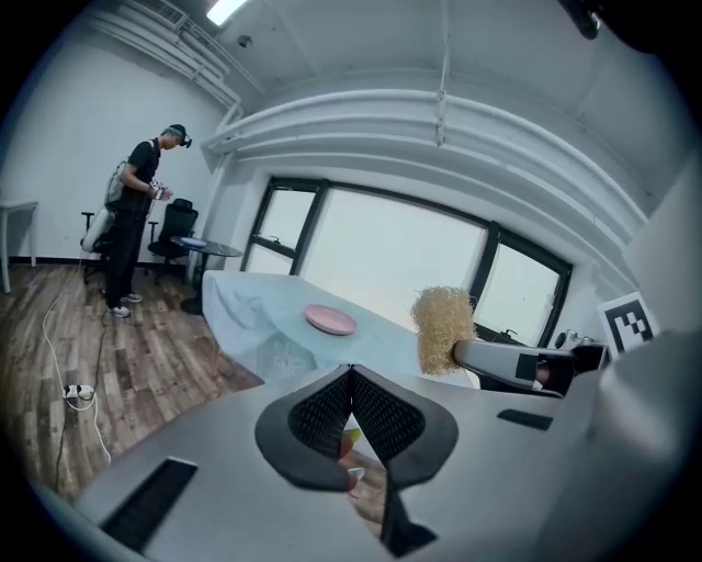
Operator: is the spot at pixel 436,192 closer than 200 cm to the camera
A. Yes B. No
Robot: A. Yes
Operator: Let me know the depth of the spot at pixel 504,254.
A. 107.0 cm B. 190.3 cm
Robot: A. 107.0 cm
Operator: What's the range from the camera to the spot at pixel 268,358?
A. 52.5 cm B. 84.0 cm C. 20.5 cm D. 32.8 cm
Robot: A. 52.5 cm
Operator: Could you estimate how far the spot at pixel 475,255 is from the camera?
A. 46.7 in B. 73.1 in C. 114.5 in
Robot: A. 46.7 in
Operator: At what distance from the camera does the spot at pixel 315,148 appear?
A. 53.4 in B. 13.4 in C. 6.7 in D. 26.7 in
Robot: A. 53.4 in
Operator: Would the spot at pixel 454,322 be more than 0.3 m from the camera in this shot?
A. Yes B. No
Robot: B. No
